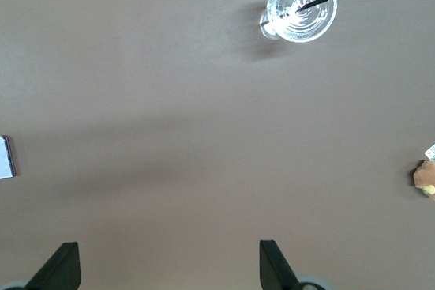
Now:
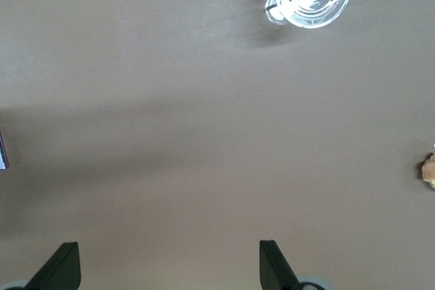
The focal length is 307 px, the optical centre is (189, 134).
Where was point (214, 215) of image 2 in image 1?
[213, 222]
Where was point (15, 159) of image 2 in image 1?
[22, 168]
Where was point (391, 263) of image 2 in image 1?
[388, 270]
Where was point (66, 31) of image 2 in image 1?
[73, 46]
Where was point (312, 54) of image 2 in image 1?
[304, 67]
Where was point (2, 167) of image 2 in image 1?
[10, 175]
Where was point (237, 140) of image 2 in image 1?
[235, 148]
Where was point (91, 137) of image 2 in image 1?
[96, 146]
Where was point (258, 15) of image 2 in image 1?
[253, 30]
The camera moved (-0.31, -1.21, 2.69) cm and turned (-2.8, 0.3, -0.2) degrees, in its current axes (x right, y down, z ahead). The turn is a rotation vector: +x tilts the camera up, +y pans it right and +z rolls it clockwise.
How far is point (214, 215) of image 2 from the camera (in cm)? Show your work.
Same point in image 1: (213, 222)
Lens distortion: small
Without the rotation = (213, 222) rotated by (2.8, -0.3, 0.2) degrees = (211, 206)
Disparity in y = 206 − 215 = -9 px, too small to triangulate
Estimated depth ≈ 62.5 cm
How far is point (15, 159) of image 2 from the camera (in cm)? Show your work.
Same point in image 1: (22, 168)
Lens distortion: small
Without the rotation = (22, 168) rotated by (2.8, -0.3, 0.2) degrees = (21, 152)
Disparity in y = 152 − 159 = -7 px, too small to triangulate
Estimated depth ≈ 60.0 cm
